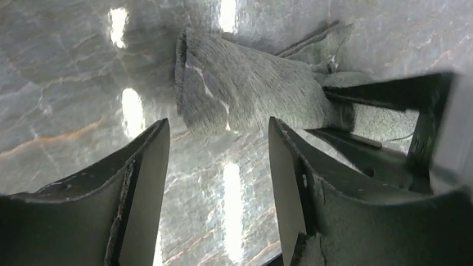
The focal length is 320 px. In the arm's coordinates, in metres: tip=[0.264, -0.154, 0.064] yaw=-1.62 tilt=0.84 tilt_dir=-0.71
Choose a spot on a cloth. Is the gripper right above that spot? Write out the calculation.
Cloth: at (232, 85)
Spot straight below the gripper: (187, 110)
Error right in the picture ≈ 0.024 m
Error up in the picture ≈ 0.012 m
Picture right, in the arm's axes = (cos(yaw), sin(yaw)) = (cos(-1.62), sin(-1.62)) = (-0.049, -0.999)
Picture up, in the arm's axes = (-sin(yaw), cos(yaw)) = (0.999, -0.049)
Move = error right × picture right + error up × picture up = 0.024 × (-0.049, -0.999) + 0.012 × (0.999, -0.049) = (0.011, -0.025) m
Target = tip + move = (0.264, -0.154) + (0.011, -0.025) = (0.275, -0.179) m
Distance to move = √(0.011² + (-0.025)²) = 0.027 m
Lined up (within 0.02 m)? 0.027 ≥ 0.02, so no
